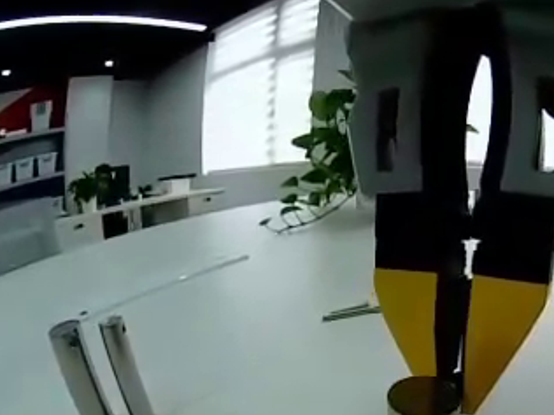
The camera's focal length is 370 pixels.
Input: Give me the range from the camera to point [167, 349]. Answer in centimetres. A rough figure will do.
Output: roughly 27 cm
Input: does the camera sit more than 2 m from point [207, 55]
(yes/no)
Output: yes
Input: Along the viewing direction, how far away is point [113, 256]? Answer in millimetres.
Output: roughly 704 mm
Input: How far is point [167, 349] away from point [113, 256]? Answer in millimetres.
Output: roughly 502 mm
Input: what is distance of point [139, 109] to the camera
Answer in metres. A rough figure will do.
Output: roughly 5.50 m
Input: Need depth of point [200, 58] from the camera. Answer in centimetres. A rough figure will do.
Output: roughly 451 cm
